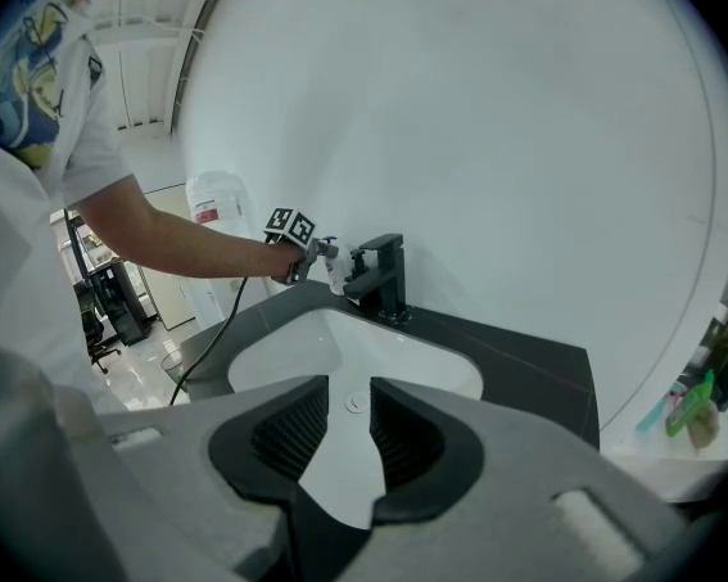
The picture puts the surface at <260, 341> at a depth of 16 inches.
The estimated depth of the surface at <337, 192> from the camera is 18 inches.
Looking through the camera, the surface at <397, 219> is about 16 inches away.
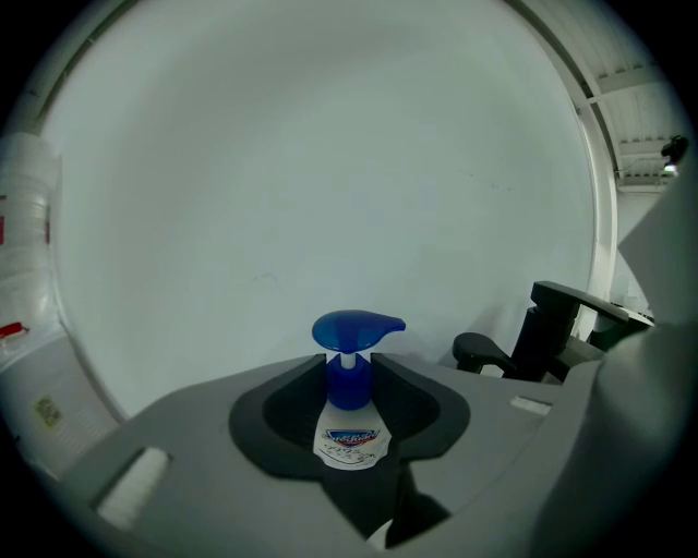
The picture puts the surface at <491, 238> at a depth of 5 inches.
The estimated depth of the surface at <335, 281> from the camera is 5 inches.
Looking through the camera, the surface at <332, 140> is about 4 inches away.
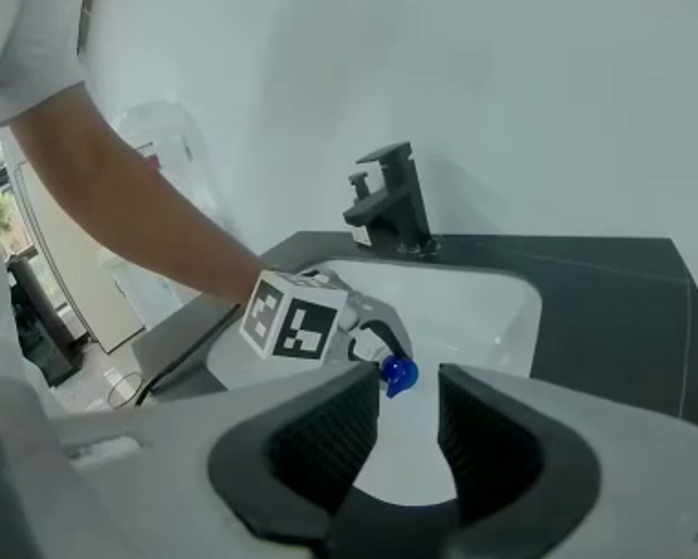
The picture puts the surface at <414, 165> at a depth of 16 inches.
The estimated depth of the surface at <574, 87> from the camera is 8 inches.
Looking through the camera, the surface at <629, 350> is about 7 inches away.
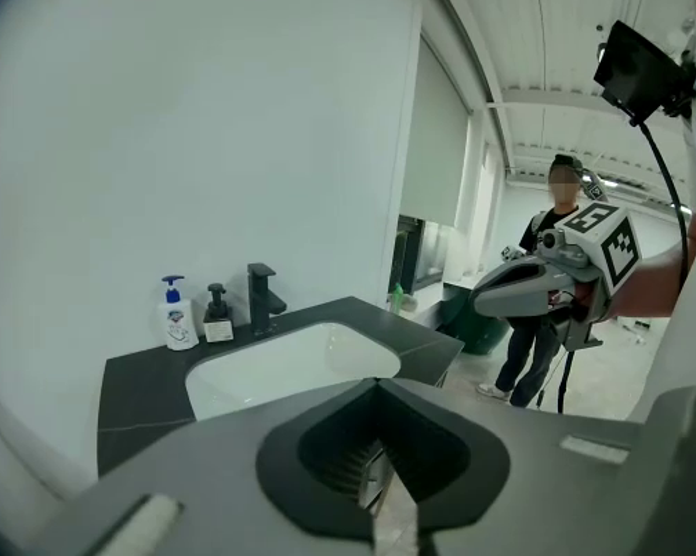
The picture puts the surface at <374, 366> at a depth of 20 inches.
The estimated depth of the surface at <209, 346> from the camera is 17 inches.
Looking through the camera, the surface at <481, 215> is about 96 inches away.
